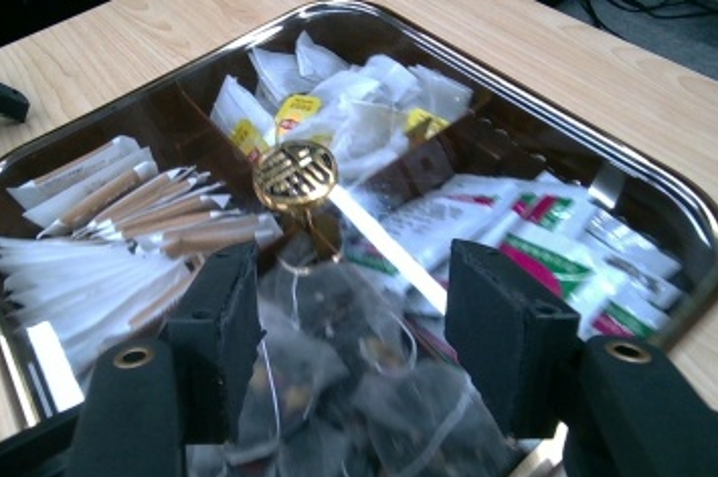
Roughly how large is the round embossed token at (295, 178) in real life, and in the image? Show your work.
Real size ~ 3.2 cm
Edge pixels: (253, 178), (336, 178)
Apparent size = 336 - 253 = 83 px
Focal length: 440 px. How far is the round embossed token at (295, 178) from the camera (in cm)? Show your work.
Distance from the camera = focal length * real size / apparent size = 440 * 3.2 / 83 = 17.0 cm
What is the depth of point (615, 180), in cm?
19.3
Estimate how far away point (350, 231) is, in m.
0.20
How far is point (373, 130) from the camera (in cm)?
22.8
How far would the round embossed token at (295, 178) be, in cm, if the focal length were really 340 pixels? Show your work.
Distance from the camera = focal length * real size / apparent size = 340 * 3.2 / 83 = 13.1 cm
